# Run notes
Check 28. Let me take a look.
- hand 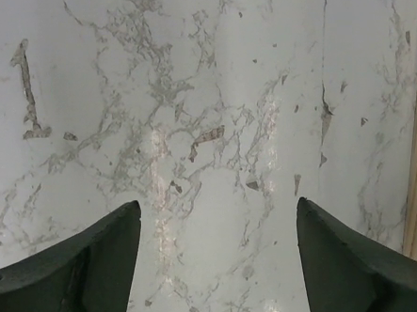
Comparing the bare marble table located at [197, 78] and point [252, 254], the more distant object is point [252, 254].
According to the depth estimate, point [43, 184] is 254 millimeters from the camera.
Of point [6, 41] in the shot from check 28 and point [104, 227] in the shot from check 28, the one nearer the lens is point [104, 227] in the shot from check 28.
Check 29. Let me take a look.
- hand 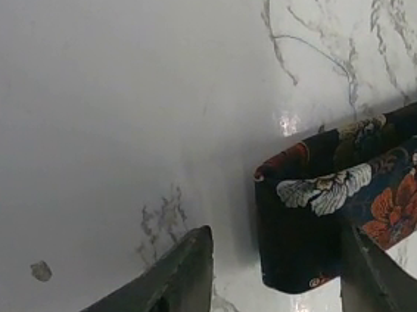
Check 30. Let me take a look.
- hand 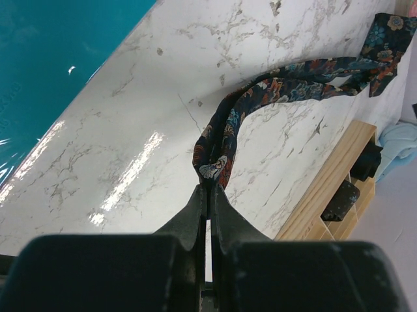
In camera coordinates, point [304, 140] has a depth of 430 millimeters.
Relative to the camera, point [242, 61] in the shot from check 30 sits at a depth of 259 millimeters.
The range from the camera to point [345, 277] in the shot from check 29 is 129 millimeters.
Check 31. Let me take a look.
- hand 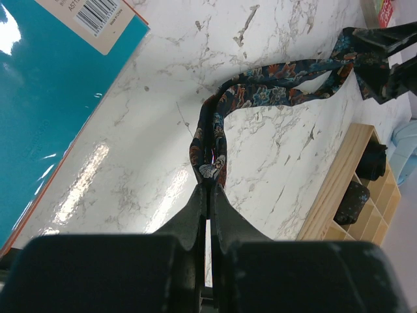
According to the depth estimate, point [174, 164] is 306 millimeters from the camera.
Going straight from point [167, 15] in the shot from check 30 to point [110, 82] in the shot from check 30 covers 66 millimeters.
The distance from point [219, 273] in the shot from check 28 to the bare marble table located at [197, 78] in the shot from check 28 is 170 millimeters.
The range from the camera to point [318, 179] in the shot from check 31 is 543 millimeters.
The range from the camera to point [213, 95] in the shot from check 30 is 251 millimeters.
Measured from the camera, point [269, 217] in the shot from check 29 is 146 millimeters away.
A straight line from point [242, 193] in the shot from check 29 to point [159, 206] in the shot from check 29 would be 24 millimeters long.
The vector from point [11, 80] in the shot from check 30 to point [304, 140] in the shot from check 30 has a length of 401 millimeters.
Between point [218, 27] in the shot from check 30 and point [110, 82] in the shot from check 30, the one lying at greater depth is point [218, 27] in the shot from check 30.
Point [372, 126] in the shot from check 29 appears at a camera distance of 171 millimeters.
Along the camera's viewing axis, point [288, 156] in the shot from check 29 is 156 millimeters out.
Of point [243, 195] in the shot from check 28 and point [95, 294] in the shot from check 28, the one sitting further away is point [243, 195] in the shot from check 28.
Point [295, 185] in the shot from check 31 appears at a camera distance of 489 millimeters.
